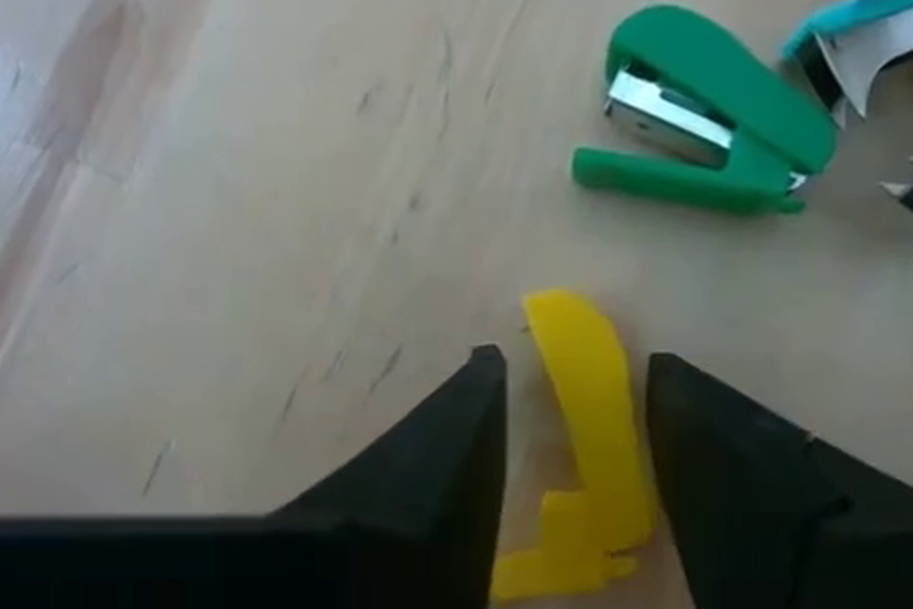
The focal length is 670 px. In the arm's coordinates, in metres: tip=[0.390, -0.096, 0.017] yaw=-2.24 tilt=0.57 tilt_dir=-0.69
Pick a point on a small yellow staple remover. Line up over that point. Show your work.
Small yellow staple remover: pixel (578, 426)
Going straight down, the gripper lands at: (579, 379)
Error right in the picture ≈ -0.001 m
Error up in the picture ≈ -0.007 m
Picture right, in the arm's axes = (cos(yaw), sin(yaw)) = (cos(-2.24), sin(-2.24)) = (-0.620, -0.784)
Picture up, in the arm's axes = (-sin(yaw), cos(yaw)) = (0.784, -0.620)
Move = error right × picture right + error up × picture up = -0.001 × (-0.620, -0.784) + (-0.007) × (0.784, -0.620) = (-0.005, 0.005) m
Goal = tip + move = (0.390, -0.096) + (-0.005, 0.005) = (0.385, -0.091) m
Length of the move = √((-0.005)² + 0.005²) = 0.007 m
Already lined up (within 0.02 m)? 0.007 < 0.02, so yes
